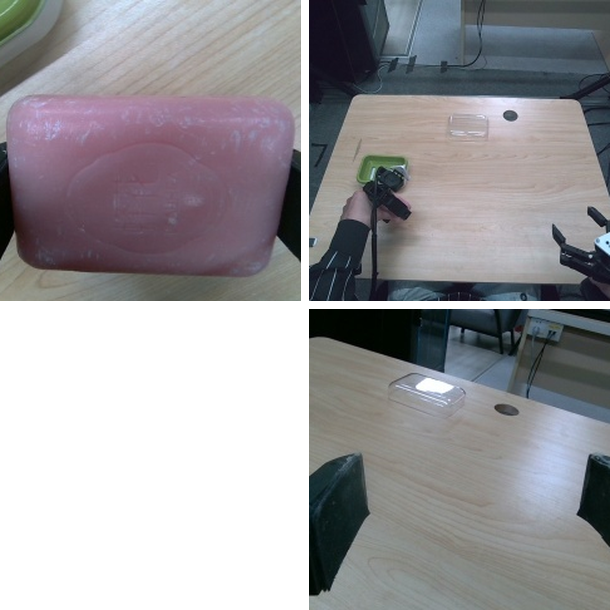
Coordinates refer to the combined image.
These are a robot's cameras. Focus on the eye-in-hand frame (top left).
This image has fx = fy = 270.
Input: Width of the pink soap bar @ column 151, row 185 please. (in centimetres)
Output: approximately 4.6 centimetres
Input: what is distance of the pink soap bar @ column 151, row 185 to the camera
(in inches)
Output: approximately 2.6 inches
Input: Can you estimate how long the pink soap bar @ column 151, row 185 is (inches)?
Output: approximately 2.7 inches
